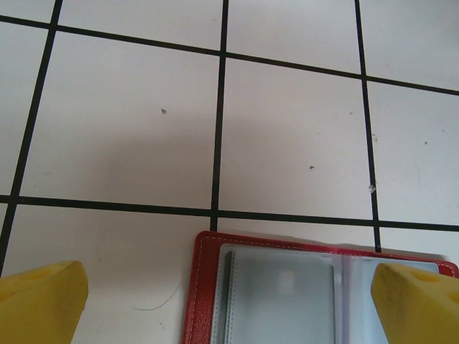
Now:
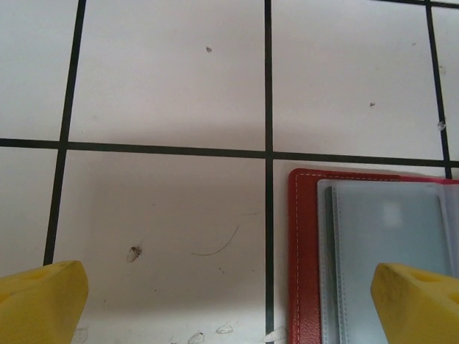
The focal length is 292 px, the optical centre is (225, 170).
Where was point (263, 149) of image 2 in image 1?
[209, 208]
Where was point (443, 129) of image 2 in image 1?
[374, 191]
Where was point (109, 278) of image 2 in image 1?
hidden
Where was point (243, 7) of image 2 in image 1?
[198, 73]
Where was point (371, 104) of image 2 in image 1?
[311, 167]
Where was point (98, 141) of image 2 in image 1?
[50, 196]
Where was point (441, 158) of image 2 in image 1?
[371, 218]
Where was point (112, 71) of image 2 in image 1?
[69, 128]
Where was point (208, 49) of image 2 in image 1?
[163, 111]
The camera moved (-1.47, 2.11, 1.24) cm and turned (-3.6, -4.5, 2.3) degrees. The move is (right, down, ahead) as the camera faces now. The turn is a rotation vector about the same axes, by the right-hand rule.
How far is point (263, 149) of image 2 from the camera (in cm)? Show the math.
In image 1: (209, 208)
Lens distortion: small
Without the rotation = (209, 208) rotated by (3.6, 4.5, -2.3) degrees = (233, 190)
Disparity in y = 190 - 149 = 41 px
Pixels from centre = 190 - 170 = 20 px
Depth = (focal length * move down - pixels from centre * move ahead) / disparity = (292 * 2.11 - 20 * 1.24) / 41 = (616.12 - 24.8) / 41 = 591.32 / 41 = 14.4 cm
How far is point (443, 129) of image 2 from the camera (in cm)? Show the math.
In image 1: (374, 191)
Lens distortion: small
Without the rotation = (374, 191) rotated by (3.6, 4.5, -2.3) degrees = (404, 166)
Disparity in x = 404 - 443 = -39 px
Pixels from centre = 404 - 225 = 179 px
Depth = (focal length * move right - pixels from centre * move ahead) / disparity = (292 * (-1.47) - 179 * 1.24) / (-39) = (-429.24 - 221.96) / (-39) = -651.2 / (-39) = 16.7 cm
